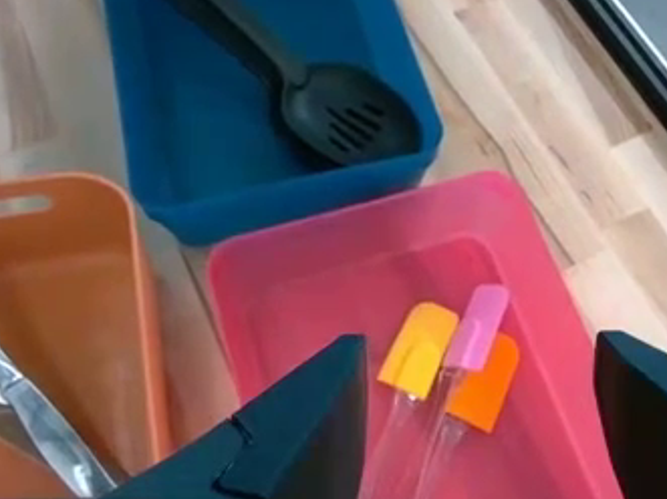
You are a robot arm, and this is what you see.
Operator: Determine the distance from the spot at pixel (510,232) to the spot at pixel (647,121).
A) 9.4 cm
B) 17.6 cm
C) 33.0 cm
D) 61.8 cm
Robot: B) 17.6 cm
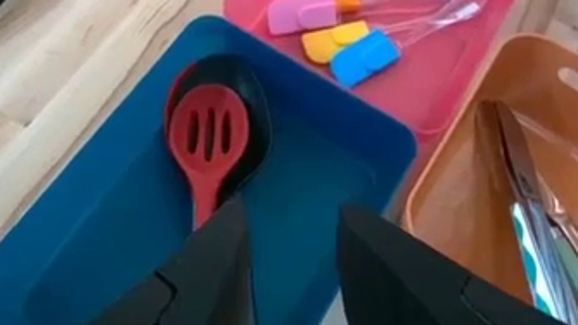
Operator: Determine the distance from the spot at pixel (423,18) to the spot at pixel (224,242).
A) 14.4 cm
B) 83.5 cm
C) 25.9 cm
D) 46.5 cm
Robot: D) 46.5 cm
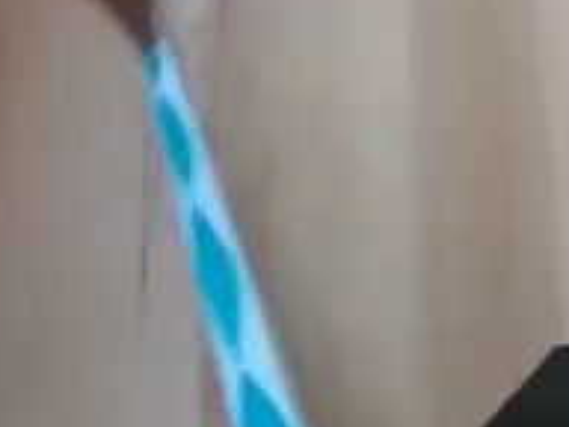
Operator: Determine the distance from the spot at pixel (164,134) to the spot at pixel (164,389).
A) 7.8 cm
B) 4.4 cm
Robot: B) 4.4 cm
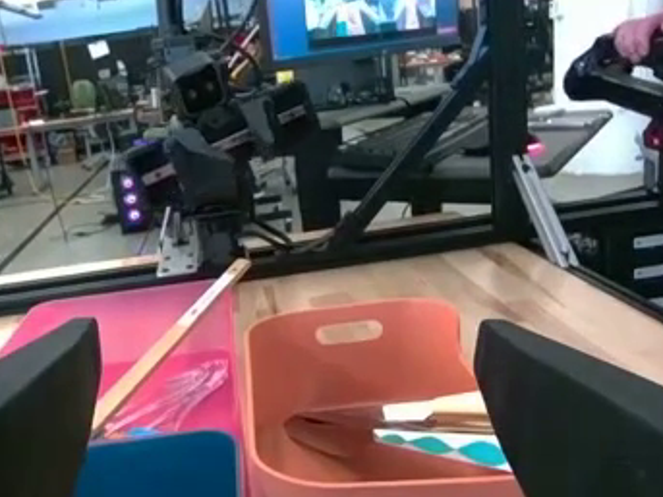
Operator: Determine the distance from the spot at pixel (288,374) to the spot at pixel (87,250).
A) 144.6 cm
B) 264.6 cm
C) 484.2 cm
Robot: B) 264.6 cm
